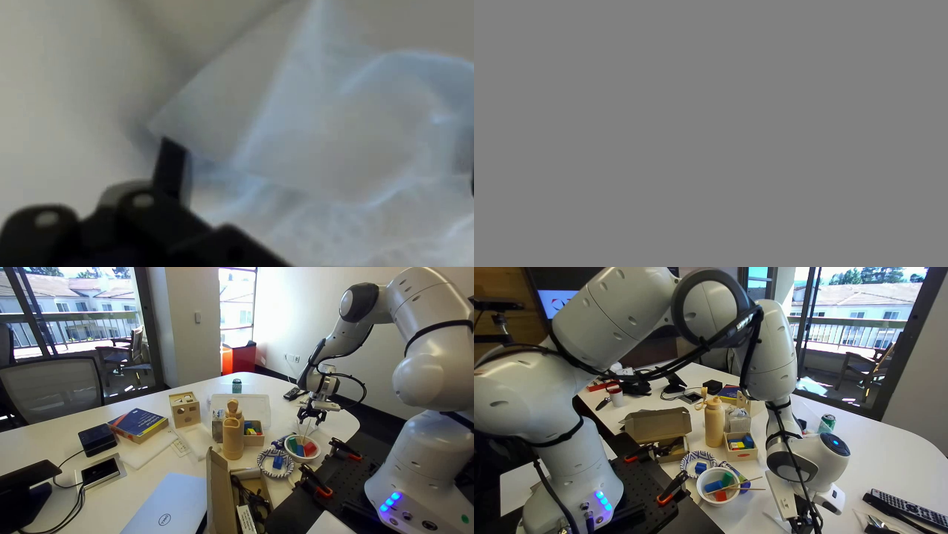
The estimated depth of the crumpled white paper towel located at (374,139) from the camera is seventeen centimetres.
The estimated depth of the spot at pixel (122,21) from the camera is fifteen centimetres.
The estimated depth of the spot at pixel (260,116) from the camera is seventeen centimetres.
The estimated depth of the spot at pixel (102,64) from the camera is fifteen centimetres.
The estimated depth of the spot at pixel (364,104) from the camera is seventeen centimetres.
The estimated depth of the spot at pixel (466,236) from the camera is nineteen centimetres.
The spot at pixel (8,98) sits fifteen centimetres from the camera.
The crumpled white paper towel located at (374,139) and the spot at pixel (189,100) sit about six centimetres from each other.
